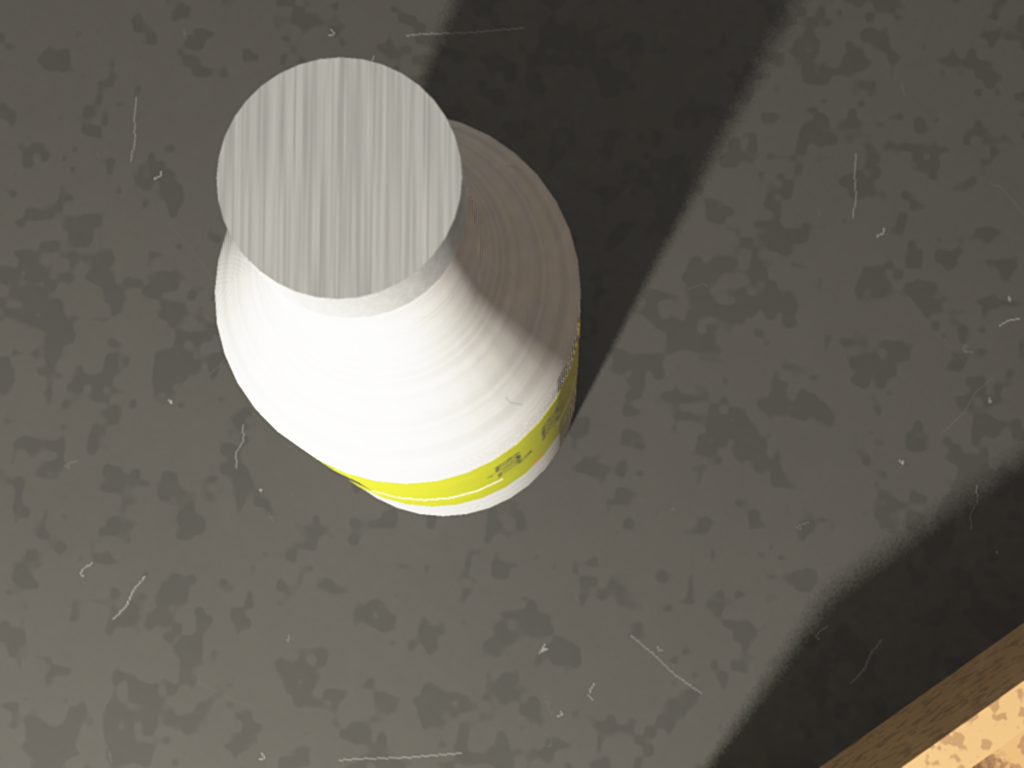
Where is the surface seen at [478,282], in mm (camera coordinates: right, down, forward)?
(-5, -15, 319)

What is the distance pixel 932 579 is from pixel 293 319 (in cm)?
22.1

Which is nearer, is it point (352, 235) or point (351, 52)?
point (352, 235)

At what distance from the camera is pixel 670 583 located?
19.41 inches

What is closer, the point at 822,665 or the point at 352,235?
the point at 352,235

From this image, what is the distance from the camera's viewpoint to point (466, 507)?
18.65 inches

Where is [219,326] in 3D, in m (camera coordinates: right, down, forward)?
(-0.048, -0.009, 0.361)

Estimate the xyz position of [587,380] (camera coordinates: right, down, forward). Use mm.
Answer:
(17, -1, 498)

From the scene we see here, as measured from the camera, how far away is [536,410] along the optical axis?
36.0cm

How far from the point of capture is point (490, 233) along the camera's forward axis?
0.325m

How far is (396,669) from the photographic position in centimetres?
49.2

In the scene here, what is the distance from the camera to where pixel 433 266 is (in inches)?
10.81

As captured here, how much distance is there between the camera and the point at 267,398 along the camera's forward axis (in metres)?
0.353

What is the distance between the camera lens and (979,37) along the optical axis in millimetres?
505

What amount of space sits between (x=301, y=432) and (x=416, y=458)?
1.9 centimetres

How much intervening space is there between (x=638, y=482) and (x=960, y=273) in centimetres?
8.7

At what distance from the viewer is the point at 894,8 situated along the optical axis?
50.6cm

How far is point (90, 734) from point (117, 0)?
168 millimetres

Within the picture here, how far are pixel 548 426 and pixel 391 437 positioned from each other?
0.070m

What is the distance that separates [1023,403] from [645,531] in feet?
0.294
